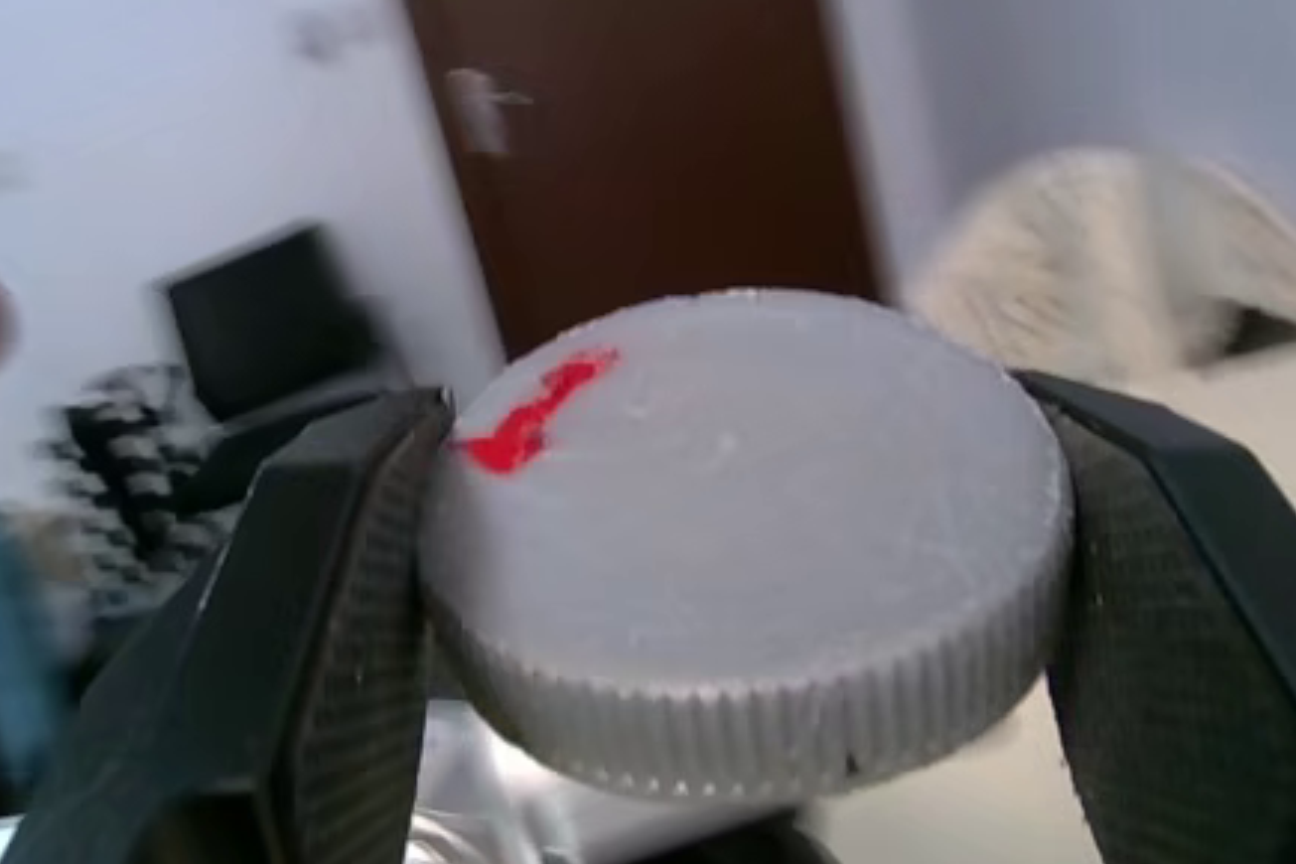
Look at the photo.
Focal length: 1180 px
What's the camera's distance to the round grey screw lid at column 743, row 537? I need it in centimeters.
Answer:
8.5 centimetres
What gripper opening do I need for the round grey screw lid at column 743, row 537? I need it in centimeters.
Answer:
4.8 centimetres
